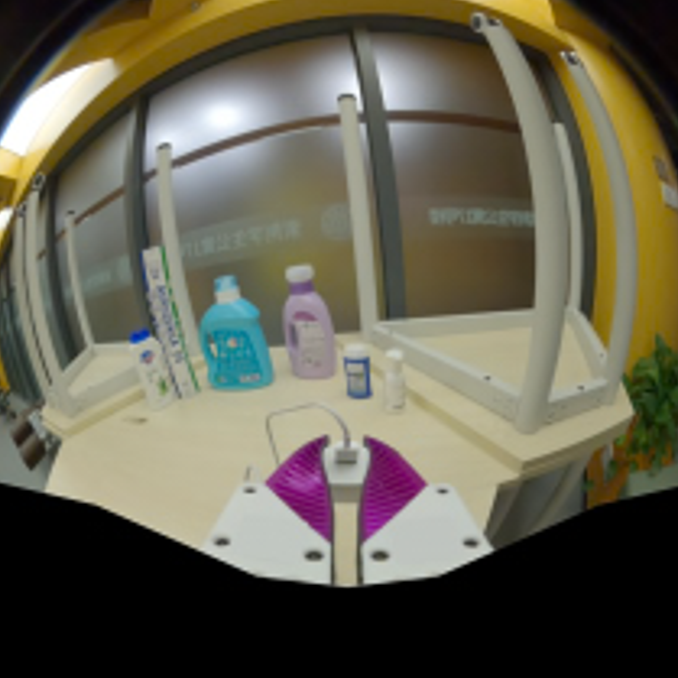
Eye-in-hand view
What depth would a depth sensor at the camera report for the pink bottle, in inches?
25.5 inches.
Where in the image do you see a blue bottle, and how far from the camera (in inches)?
(x=231, y=342), 25.4 inches
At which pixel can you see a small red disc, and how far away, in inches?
Not in the image.
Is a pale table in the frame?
Yes.
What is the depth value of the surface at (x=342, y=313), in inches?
39.5 inches.
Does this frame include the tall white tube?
Yes.
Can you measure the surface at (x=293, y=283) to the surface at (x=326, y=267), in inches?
13.5 inches.
